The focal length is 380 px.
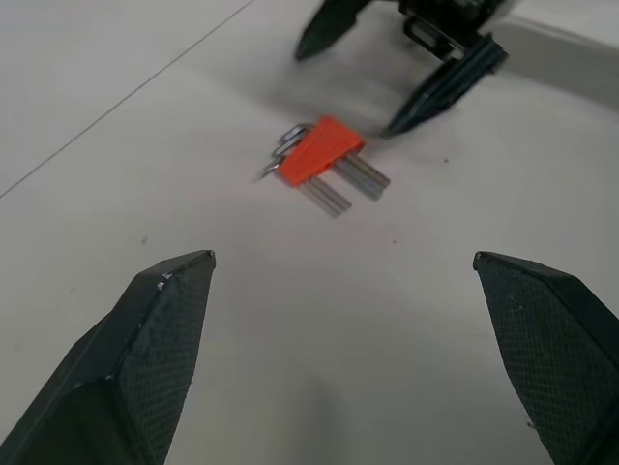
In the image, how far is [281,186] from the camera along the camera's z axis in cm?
20.6

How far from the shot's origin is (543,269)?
81 millimetres

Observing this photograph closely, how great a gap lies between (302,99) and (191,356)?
194 mm

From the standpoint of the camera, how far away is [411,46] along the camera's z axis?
0.845 ft

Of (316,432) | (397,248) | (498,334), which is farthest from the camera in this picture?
(397,248)

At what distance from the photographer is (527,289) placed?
0.08 m

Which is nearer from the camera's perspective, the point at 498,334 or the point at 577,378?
the point at 577,378

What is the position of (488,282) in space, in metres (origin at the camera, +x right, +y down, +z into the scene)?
(0.045, 0.012, 0.095)

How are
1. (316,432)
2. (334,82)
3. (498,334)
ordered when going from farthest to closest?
(334,82)
(316,432)
(498,334)

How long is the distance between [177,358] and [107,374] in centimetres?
2.0

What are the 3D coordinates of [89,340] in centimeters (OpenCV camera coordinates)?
(-3.8, 1.8, 6.4)

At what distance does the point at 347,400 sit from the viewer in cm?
13.8

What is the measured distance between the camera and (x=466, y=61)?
0.19 m

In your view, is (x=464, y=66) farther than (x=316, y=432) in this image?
Yes

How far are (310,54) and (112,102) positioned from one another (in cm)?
12.8

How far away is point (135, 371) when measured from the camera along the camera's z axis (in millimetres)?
60

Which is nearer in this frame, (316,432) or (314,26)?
(316,432)

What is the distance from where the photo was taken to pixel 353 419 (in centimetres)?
13.4

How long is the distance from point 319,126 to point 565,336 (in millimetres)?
174

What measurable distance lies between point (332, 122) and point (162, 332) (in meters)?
0.17

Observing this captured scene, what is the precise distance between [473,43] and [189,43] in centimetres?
19.0

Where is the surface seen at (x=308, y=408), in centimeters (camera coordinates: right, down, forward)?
(-0.1, 6.2, 13.6)

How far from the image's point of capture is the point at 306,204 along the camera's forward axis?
0.20 m
